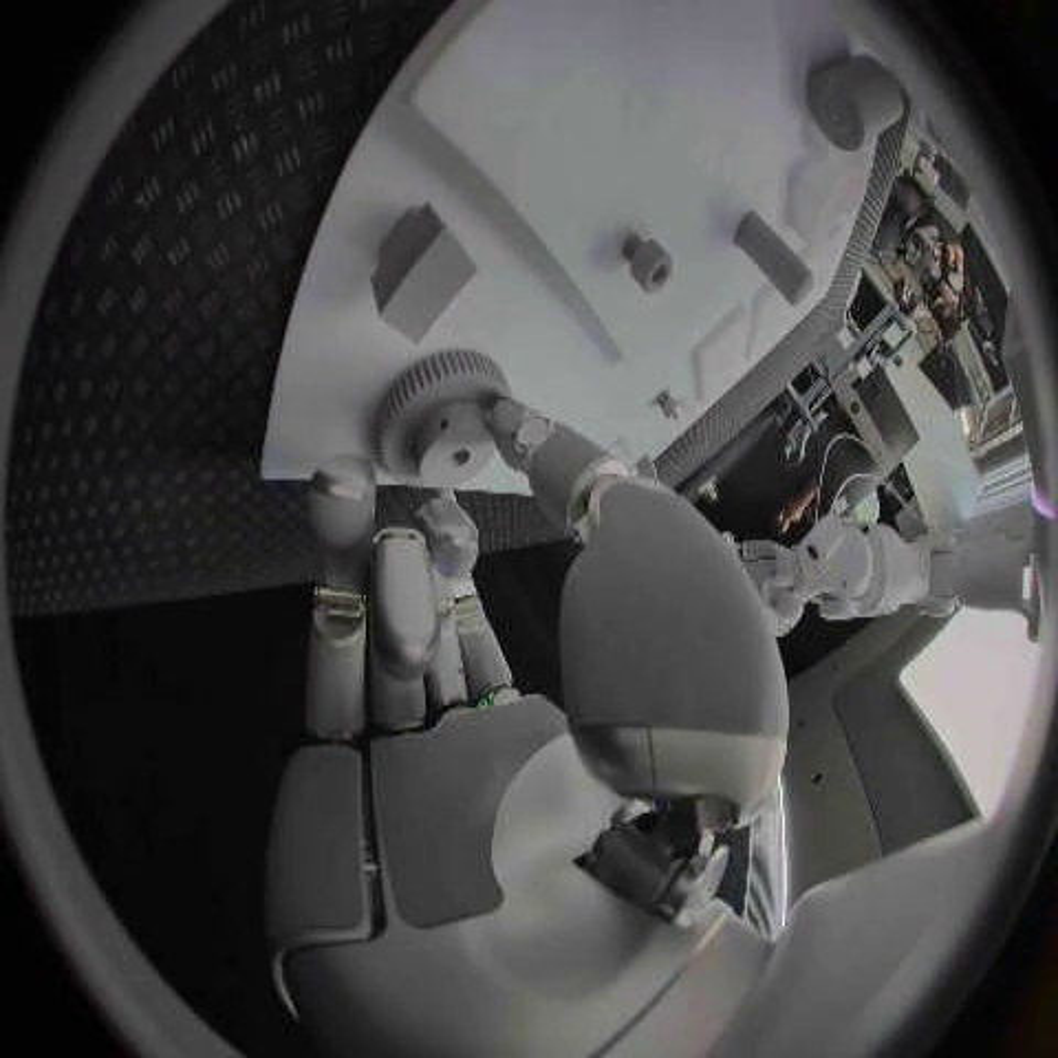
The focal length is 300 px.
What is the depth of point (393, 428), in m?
0.11
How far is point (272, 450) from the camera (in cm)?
8.8
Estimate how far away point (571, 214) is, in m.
0.06
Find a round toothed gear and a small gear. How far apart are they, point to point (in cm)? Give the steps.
Round toothed gear: pixel (430, 428), depth ~ 10.9 cm
Small gear: pixel (430, 384), depth ~ 9.8 cm
Difference across the image ~ 1.0 cm
Depth difference = 10.9 - 9.8 = 1.1 cm
Straight-line distance = sqrt(difference across the image**2 + depth difference**2) = sqrt(1.0**2 + 1.1**2) = 1.5 cm
